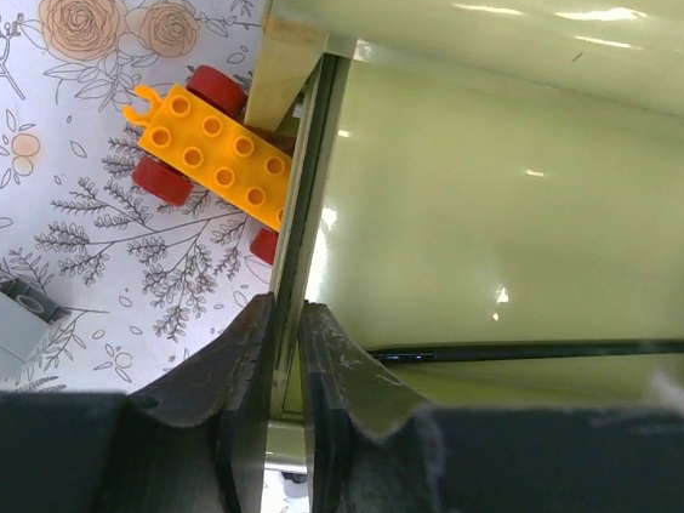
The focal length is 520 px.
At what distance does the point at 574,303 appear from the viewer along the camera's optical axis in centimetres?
21.3

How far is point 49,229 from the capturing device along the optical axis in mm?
237

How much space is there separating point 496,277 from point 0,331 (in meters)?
0.204

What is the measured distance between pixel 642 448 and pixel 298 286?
0.393 feet

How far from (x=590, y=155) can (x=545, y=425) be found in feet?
0.635

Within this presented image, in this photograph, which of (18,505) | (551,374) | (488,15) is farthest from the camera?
(551,374)

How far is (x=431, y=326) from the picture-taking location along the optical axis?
0.201 meters

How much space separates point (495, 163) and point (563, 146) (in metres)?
0.027

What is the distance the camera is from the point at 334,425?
7.2cm

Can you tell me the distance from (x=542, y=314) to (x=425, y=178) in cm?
7.2

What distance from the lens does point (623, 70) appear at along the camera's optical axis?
3.98 inches

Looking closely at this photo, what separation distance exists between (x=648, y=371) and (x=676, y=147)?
3.54 inches

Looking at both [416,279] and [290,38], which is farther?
[416,279]

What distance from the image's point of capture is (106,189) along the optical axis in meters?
0.242

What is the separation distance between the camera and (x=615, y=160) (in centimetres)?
20.6

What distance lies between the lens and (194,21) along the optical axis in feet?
0.803

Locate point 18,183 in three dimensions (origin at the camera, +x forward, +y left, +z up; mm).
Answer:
(233, 154, 35)

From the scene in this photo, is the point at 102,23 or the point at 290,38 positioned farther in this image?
the point at 102,23

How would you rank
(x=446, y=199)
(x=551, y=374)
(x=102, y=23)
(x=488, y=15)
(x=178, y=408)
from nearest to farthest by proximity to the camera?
(x=178, y=408) → (x=488, y=15) → (x=446, y=199) → (x=551, y=374) → (x=102, y=23)

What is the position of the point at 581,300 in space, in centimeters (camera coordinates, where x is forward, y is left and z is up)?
(21.3, -9.3, -1.7)

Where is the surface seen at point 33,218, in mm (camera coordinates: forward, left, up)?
(235, 148, 18)

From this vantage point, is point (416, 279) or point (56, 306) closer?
point (416, 279)

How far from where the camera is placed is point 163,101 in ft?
0.741
